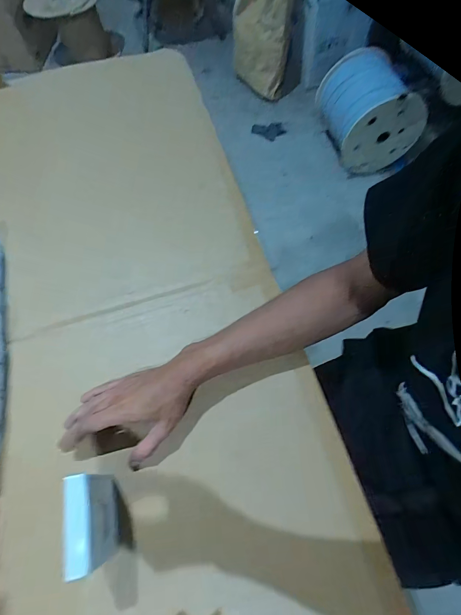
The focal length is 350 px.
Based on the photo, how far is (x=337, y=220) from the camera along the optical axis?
59.92 inches

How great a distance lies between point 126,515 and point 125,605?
0.084 m

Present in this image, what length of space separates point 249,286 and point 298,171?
1.219 meters

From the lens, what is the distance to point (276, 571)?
38.0 cm

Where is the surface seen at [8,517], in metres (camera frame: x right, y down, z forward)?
(-0.272, 0.257, 0.432)

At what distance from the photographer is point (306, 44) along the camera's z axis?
1618 mm

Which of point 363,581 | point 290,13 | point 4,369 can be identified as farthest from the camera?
point 290,13

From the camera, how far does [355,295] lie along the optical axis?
423 mm

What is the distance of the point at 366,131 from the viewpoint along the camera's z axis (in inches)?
55.14

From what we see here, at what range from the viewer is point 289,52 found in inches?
70.51

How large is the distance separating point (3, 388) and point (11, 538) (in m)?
0.185

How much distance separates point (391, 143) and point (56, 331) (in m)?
1.538

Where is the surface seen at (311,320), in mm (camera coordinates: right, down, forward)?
(100, 16, 433)

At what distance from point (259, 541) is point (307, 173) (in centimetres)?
146.5

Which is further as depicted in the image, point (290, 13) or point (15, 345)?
point (290, 13)

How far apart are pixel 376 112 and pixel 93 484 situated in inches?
58.75

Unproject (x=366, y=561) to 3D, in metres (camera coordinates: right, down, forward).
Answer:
(0.145, 0.270, 0.375)

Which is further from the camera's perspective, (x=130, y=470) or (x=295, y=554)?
(x=130, y=470)

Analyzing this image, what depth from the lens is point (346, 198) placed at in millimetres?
1533

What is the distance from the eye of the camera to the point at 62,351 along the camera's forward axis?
0.509 m

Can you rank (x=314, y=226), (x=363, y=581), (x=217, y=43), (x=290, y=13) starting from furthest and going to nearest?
(x=217, y=43) → (x=290, y=13) → (x=314, y=226) → (x=363, y=581)

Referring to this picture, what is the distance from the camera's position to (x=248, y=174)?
1570mm

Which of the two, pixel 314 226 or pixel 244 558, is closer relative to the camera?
pixel 244 558
